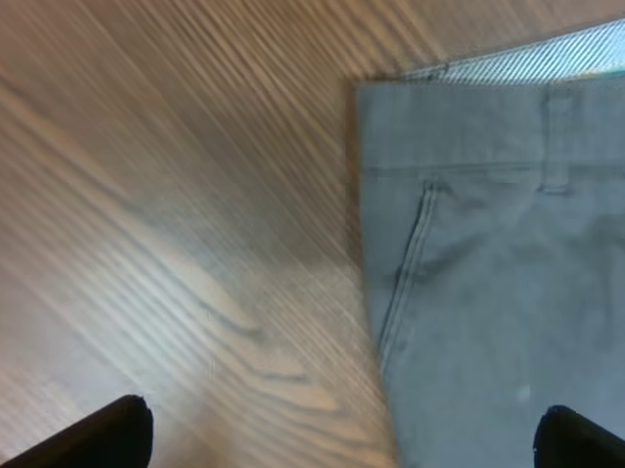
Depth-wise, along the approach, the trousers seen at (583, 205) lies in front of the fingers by 15.4 centimetres.
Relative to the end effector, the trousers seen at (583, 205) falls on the right.
